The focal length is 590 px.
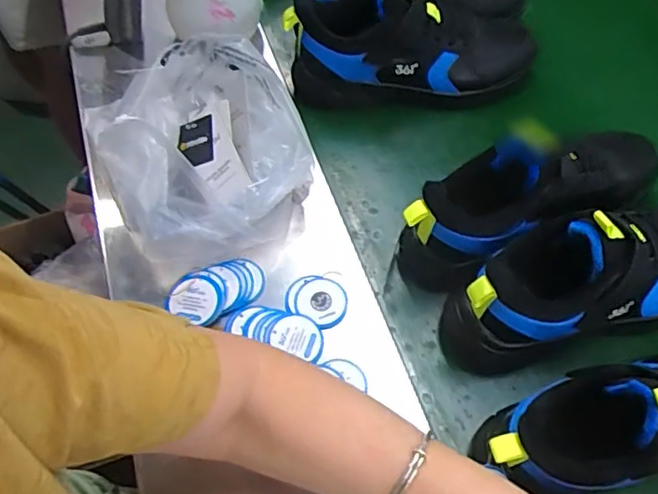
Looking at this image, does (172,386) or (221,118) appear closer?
(172,386)

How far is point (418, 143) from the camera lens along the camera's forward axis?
0.684 metres

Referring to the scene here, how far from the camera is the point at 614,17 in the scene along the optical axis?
31.60 inches

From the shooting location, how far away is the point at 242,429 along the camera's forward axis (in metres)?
0.368

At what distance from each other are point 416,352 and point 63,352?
14.07 inches

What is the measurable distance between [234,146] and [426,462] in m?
0.335

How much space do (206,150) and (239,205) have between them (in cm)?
8.3

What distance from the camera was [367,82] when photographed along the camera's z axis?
2.166 ft

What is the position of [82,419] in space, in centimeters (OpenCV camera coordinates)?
(-11.6, 8.1, 27.6)

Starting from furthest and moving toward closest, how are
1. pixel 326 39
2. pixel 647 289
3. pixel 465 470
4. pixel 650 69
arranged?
pixel 650 69 > pixel 326 39 > pixel 647 289 > pixel 465 470

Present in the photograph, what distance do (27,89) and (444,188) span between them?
4.345ft

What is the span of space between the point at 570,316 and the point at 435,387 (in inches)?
5.23

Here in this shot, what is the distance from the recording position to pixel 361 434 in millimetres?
368

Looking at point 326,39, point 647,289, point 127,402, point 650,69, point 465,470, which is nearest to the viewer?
point 127,402

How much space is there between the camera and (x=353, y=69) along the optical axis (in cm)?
64.6

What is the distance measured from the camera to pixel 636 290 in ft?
1.648

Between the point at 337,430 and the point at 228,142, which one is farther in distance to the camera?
the point at 228,142

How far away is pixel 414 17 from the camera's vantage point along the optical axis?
24.51 inches

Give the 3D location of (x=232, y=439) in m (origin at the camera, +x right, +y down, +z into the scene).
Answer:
(-0.061, 0.121, 0.370)

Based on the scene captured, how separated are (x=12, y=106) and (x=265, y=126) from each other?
1.246m

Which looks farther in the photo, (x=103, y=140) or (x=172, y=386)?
(x=103, y=140)

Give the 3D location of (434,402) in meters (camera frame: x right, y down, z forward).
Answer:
(0.094, 0.138, 0.523)

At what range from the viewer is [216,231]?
52.6cm
